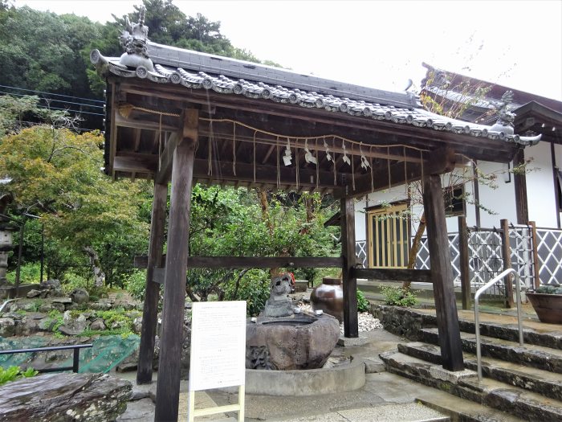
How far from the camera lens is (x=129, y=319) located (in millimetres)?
9789

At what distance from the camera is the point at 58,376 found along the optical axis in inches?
141

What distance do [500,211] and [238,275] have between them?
7.30 meters

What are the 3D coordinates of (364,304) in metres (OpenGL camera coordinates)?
(2.35, -2.61, -10.36)

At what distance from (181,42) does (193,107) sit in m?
22.1

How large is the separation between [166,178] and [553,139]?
1054 centimetres

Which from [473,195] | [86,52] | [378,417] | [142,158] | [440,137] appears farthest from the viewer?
[86,52]

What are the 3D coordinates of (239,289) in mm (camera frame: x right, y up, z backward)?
(-963, -1832, -8609)

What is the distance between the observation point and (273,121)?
4.22m

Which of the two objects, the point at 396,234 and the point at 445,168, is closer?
the point at 445,168

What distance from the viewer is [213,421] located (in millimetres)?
3512

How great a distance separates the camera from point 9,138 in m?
11.9

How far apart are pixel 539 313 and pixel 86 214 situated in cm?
1059

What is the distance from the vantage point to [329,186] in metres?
7.20

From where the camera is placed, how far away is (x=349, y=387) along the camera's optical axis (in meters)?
4.81

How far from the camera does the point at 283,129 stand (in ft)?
14.3

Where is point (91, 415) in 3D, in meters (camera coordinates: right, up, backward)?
(-1.68, -1.81, -3.28)

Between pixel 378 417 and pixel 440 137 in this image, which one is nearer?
pixel 378 417

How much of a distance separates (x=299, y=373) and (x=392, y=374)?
1.88 m

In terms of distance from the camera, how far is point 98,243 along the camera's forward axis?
1215 cm

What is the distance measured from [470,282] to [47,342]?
32.1 ft

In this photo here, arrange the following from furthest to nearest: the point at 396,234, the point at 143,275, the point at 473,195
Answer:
1. the point at 396,234
2. the point at 473,195
3. the point at 143,275

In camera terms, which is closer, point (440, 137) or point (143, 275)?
point (440, 137)
